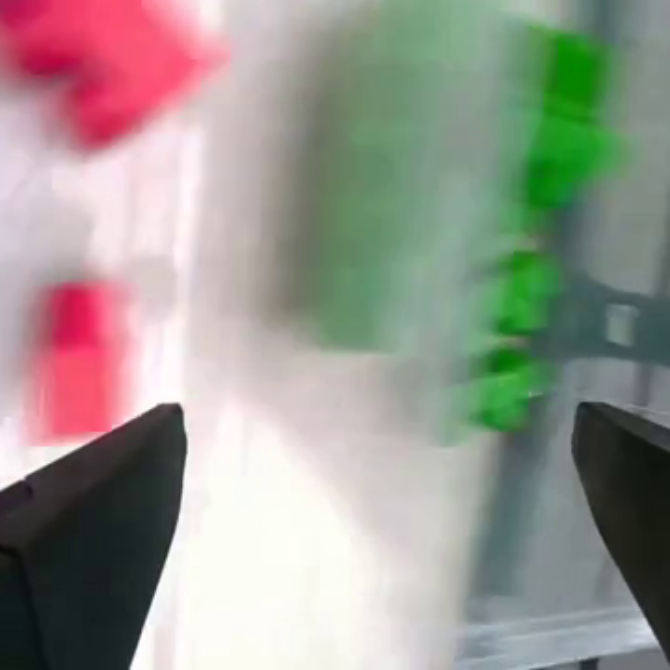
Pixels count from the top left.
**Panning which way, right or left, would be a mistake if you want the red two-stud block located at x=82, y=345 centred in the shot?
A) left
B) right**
B)

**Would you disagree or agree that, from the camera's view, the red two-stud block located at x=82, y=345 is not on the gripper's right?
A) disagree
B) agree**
B)

